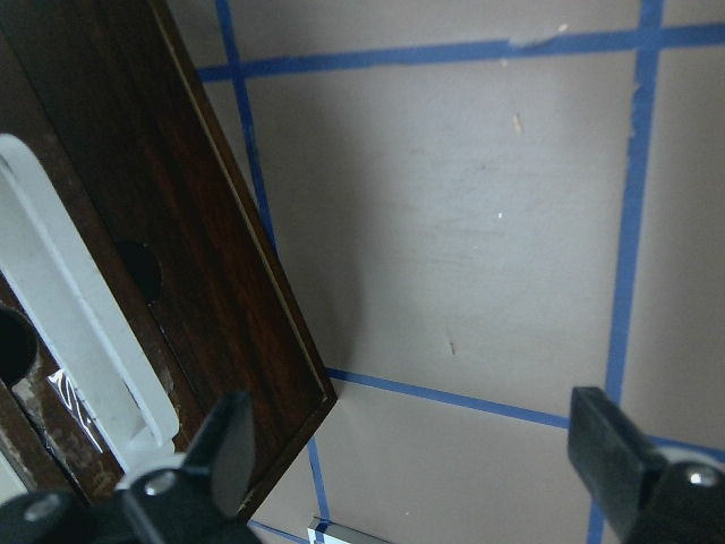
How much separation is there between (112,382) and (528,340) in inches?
9.44

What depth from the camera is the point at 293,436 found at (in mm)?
381

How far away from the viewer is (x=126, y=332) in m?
0.248

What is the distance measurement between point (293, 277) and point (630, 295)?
228 mm

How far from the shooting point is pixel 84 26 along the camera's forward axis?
28.7 cm

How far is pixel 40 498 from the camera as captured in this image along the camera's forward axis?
0.299ft

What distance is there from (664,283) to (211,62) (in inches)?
11.98

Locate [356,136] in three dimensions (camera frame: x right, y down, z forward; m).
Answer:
(-0.010, -0.082, 0.326)

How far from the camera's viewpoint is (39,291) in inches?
9.29

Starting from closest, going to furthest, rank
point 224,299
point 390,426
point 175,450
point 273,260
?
point 175,450 → point 224,299 → point 273,260 → point 390,426

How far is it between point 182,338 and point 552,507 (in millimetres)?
292

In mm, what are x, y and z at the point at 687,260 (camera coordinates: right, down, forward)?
(165, -5, 277)

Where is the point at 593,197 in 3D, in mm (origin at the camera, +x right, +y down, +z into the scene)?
(118, -39, 283)

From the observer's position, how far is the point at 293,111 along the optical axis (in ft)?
1.104

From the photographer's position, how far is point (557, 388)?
0.345m

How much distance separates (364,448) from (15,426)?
0.280 metres

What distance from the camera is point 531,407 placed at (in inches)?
14.20

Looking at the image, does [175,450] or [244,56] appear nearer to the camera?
[175,450]

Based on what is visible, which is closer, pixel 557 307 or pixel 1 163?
pixel 1 163

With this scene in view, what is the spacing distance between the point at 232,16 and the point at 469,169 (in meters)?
0.173

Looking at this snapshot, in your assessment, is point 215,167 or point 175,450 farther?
point 215,167

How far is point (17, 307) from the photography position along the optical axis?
0.239 meters

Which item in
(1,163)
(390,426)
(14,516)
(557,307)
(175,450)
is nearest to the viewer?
(14,516)
